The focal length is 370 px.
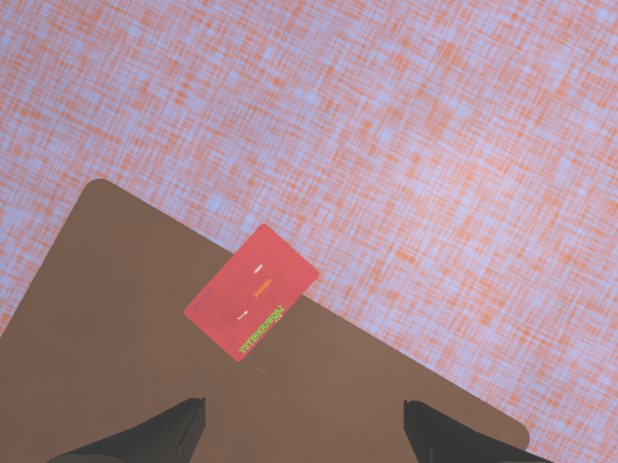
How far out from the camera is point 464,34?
25.8 cm

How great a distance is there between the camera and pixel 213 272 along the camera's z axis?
0.260 metres

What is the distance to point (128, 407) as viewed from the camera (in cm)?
26.3

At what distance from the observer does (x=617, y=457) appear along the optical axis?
0.894 ft

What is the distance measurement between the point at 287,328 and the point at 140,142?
0.166 meters

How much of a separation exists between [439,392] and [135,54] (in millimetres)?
317

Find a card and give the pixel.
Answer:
(251, 292)

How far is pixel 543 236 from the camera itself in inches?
10.43

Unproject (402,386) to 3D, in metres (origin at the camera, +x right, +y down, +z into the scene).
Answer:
(0.065, 0.109, 0.266)

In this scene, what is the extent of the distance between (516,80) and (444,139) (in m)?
0.063

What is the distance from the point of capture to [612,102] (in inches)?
10.32

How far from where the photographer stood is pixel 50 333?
26.0cm

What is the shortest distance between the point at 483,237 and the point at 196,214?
201 mm

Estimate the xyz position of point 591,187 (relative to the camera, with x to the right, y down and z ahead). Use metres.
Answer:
(0.194, -0.030, 0.264)

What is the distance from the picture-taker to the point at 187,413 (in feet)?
0.422
